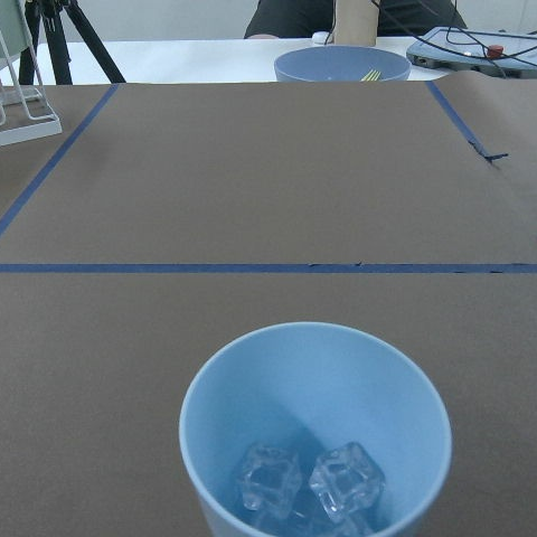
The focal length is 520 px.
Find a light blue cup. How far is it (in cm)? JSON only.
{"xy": [309, 388], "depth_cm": 19.1}
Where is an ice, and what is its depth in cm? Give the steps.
Position in the image: (346, 480)
Edge pixels: (319, 497), (374, 462)
Size in pixels = sqrt((374 - 319)**2 + (497 - 462)**2) = 65 px
Actual size ~ 2.4 cm
Depth = focal length * actual size / size in pixels = 520 * 2.4 / 65 = 19.2 cm
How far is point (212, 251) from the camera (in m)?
0.368
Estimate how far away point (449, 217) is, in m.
0.398
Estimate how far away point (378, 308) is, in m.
0.316
